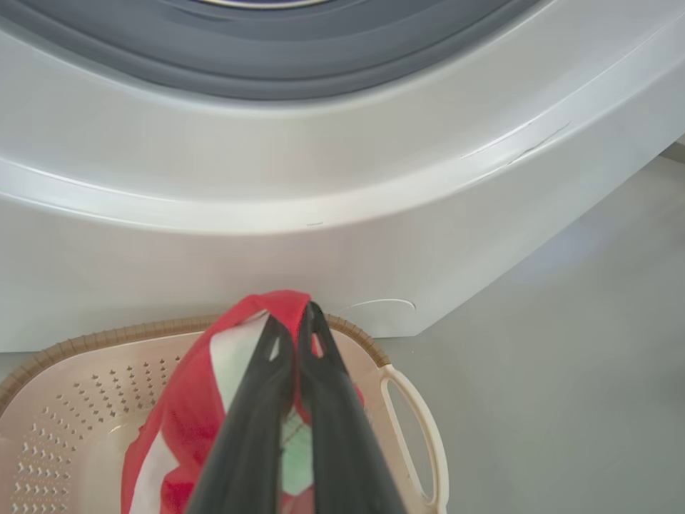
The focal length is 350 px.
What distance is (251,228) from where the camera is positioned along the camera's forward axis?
20.5 centimetres

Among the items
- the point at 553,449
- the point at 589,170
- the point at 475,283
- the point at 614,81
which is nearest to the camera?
the point at 614,81

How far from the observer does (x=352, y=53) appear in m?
0.15

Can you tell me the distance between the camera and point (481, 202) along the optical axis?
0.773 ft

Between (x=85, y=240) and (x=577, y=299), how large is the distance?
2.478 ft

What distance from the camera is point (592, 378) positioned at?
0.57m

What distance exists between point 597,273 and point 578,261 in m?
0.05

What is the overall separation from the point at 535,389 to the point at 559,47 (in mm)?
476

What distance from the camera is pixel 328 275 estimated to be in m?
0.28

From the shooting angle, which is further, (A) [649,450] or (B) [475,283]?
(A) [649,450]

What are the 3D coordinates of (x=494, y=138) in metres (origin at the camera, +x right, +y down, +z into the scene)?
(0.085, -0.067, 0.203)

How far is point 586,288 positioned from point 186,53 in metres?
0.78

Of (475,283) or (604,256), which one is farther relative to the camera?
(604,256)

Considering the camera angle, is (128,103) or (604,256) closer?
(128,103)

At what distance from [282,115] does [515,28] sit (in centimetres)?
10.9

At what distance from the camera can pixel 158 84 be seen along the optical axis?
13.4cm

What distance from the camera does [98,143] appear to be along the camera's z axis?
5.70 inches

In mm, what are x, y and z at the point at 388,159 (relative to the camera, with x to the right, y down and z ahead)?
(26, -56, 203)

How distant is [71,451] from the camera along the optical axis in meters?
0.26

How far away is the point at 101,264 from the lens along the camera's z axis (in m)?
0.19

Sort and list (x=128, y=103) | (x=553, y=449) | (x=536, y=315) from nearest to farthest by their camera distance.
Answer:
(x=128, y=103)
(x=553, y=449)
(x=536, y=315)

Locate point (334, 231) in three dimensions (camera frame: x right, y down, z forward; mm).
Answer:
(-6, -16, 224)

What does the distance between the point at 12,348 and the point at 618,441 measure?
0.74m
